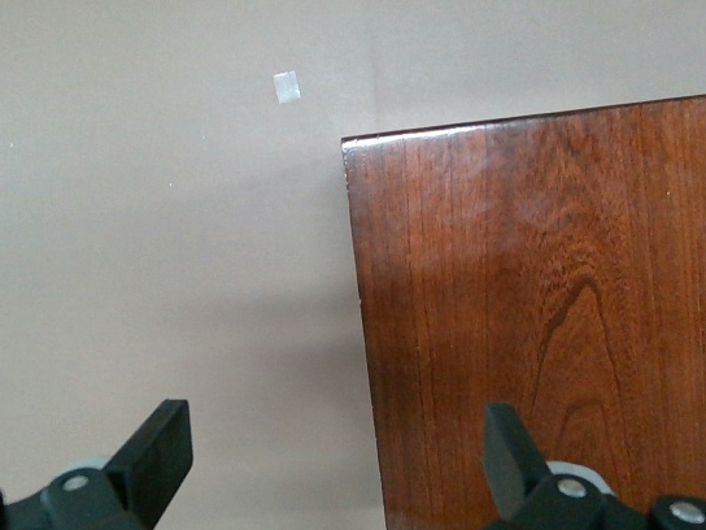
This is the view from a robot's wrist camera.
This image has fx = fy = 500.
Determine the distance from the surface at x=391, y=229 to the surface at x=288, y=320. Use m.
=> They're about 0.263 metres apart.
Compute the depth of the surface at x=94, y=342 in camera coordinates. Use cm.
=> 58.0 centimetres from the camera.
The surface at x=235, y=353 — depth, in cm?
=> Roughly 58.0 centimetres from the viewpoint.
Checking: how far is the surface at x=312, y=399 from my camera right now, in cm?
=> It's about 58.8 centimetres away.
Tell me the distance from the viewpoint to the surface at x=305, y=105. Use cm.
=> About 53.3 centimetres.
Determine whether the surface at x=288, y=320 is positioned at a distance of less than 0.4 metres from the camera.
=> No.
